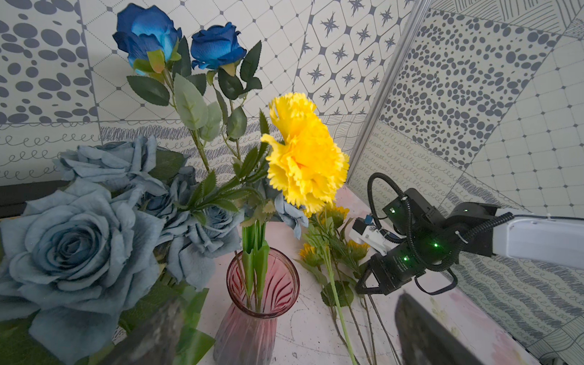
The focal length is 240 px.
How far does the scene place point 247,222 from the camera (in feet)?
0.862

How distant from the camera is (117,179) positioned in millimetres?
193

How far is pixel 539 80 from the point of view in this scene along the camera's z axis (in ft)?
1.794

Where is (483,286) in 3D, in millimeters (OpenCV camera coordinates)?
(553, 280, 716)

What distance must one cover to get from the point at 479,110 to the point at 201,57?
708 mm

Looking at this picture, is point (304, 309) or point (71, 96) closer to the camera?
point (71, 96)

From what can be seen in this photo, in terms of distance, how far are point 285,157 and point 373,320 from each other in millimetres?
565

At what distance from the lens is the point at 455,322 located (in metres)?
0.622

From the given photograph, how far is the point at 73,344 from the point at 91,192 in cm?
8.3

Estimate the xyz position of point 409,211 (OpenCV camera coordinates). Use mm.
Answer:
(200, 46, 417)

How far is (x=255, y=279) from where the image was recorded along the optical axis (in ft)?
1.112

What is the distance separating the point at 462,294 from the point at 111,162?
86.0 centimetres

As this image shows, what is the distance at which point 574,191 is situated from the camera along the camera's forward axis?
0.542 metres

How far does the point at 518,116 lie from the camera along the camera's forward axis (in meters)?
0.587

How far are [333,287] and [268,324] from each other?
0.232m

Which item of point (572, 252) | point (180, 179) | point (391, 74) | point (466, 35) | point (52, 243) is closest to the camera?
point (52, 243)

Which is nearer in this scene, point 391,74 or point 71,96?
point 71,96

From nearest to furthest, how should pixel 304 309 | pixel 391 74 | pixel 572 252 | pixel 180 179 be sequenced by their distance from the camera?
1. pixel 180 179
2. pixel 572 252
3. pixel 304 309
4. pixel 391 74

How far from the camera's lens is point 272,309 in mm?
344

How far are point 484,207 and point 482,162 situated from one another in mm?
361

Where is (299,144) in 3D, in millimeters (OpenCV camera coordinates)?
(4, -21, 136)

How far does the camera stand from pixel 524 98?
0.572 meters

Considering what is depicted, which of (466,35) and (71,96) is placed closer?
(71,96)
